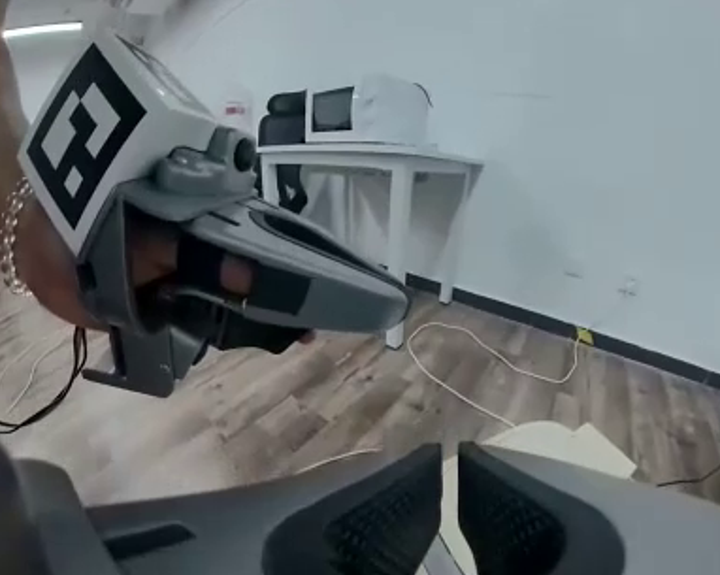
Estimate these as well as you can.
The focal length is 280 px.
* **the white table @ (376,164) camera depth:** 0.97 m.
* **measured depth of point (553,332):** 1.23 m.
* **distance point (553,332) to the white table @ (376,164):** 1.17 m.
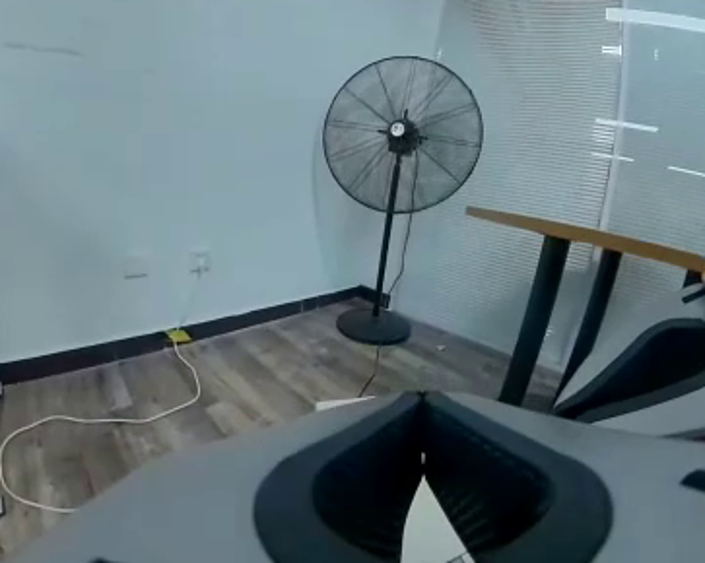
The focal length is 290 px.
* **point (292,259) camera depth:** 1.67 m.
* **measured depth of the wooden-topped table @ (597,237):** 0.36 m.
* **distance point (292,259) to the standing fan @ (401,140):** 0.87 m.
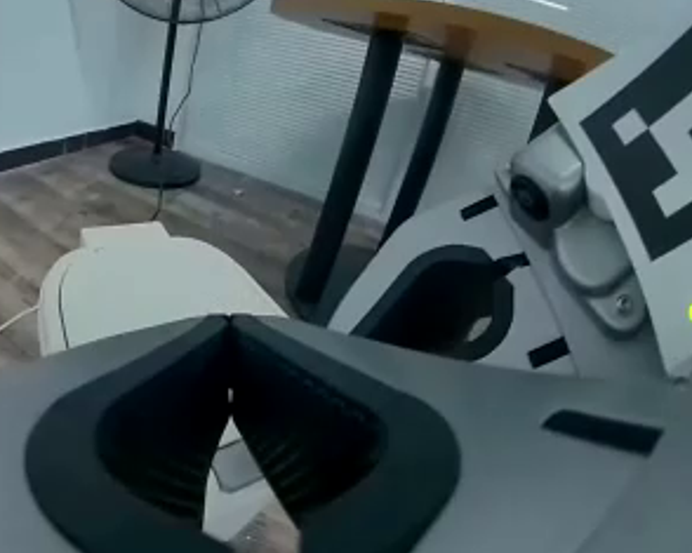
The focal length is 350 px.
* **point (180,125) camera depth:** 1.63 m.
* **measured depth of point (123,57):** 1.27 m.
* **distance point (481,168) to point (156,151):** 1.46 m.
